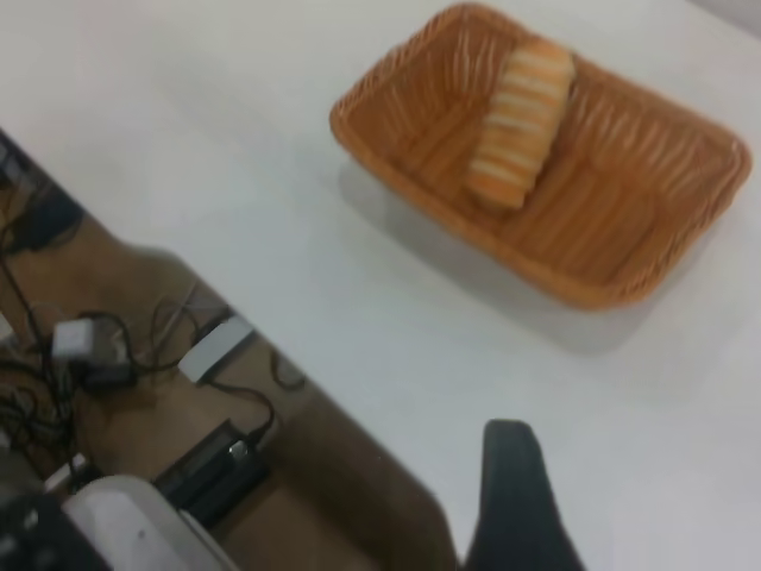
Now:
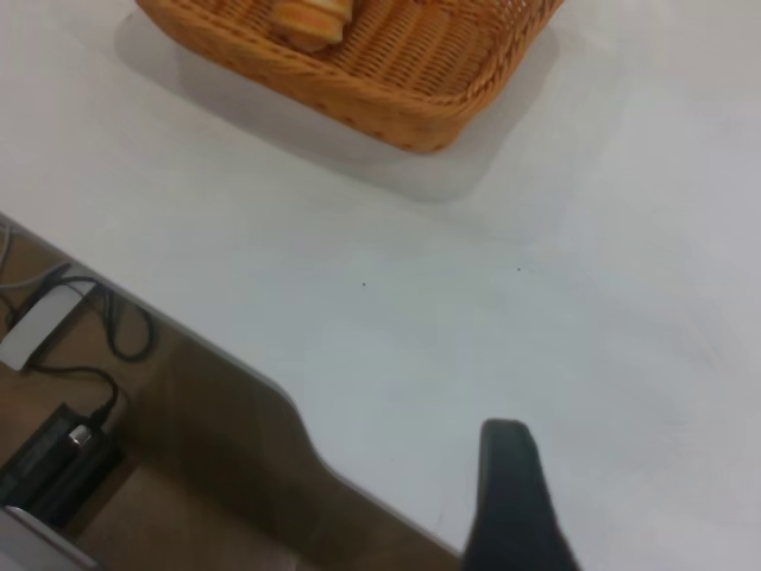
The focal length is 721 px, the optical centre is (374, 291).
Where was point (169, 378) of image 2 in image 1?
[318, 411]
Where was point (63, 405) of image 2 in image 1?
[228, 420]
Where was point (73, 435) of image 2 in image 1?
[232, 450]
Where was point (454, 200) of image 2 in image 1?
[602, 356]
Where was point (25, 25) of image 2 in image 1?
[272, 158]
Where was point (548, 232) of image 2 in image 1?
[684, 398]
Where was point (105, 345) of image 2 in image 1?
[268, 371]
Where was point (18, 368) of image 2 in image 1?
[195, 380]
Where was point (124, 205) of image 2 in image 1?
[330, 320]
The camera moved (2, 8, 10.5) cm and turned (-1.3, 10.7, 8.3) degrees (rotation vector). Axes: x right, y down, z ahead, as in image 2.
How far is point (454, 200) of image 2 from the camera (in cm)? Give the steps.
Match in image 1: (602, 356)
Lens distortion: small
With the camera's turn undone = (602, 356) rotated by (1.3, -10.7, -8.3) degrees = (466, 315)
Shift in y = 315 − 200 = 115 px
Pixels from centre = 315 − 291 = 24 px
Depth = (focal length × move down − pixels from centre × move ahead) ÷ shift = (721 × 8 − 24 × 10.5) ÷ 115 = (5768 − 252) ÷ 115 = 5516 ÷ 115 = 48.0 cm
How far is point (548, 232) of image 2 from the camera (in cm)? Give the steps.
Match in image 1: (684, 398)
Lens distortion: small
With the camera's turn undone = (684, 398) rotated by (1.3, -10.7, -8.3) degrees = (545, 342)
Shift in y = 342 − 232 = 110 px
Pixels from centre = 342 − 291 = 51 px
Depth = (focal length × move down − pixels from centre × move ahead) ÷ shift = (721 × 8 − 51 × 10.5) ÷ 110 = (5768 − 535.5) ÷ 110 = 5232.5 ÷ 110 = 47.6 cm
